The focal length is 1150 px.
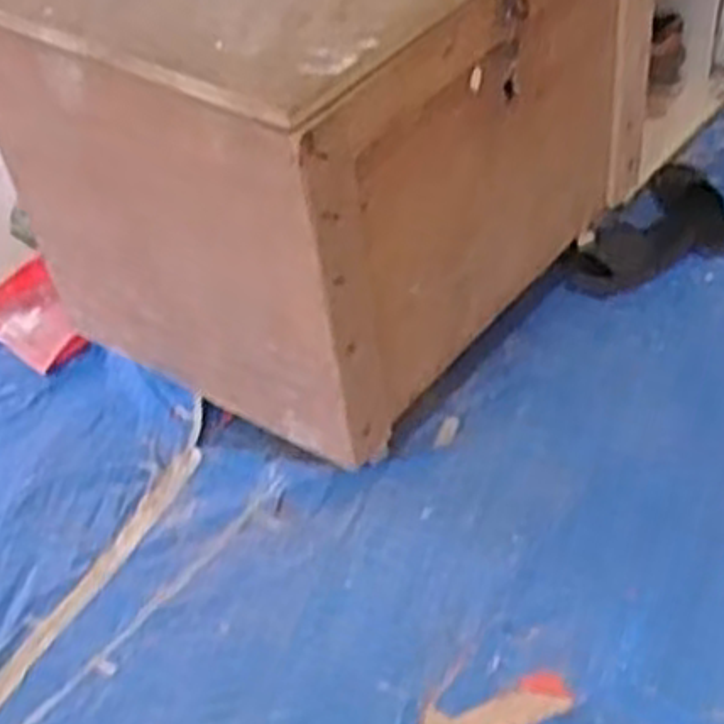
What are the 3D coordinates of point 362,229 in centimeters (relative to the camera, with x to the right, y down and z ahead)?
(0.4, -17.1, 157.8)

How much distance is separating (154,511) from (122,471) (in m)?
0.09

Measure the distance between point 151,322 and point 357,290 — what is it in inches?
18.17

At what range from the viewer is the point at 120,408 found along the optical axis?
204.1 cm

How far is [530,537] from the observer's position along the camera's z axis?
1825 millimetres

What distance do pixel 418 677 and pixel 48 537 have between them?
25.54 inches

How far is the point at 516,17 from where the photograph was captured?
5.436ft

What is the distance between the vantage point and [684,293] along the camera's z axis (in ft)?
7.05

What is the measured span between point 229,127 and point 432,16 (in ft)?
0.99

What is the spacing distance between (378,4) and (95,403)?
35.37 inches

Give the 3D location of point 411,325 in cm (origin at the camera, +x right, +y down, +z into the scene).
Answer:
(7.7, -5.1, 177.1)

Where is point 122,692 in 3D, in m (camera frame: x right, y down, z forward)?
(-0.355, 0.490, 1.691)

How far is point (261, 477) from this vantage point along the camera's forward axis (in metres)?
1.93

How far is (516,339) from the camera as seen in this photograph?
2137 mm

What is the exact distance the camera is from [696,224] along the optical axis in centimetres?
225.7

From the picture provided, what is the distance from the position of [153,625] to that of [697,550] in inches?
33.80

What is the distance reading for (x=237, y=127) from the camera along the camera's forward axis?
4.739ft

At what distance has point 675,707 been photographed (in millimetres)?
1569
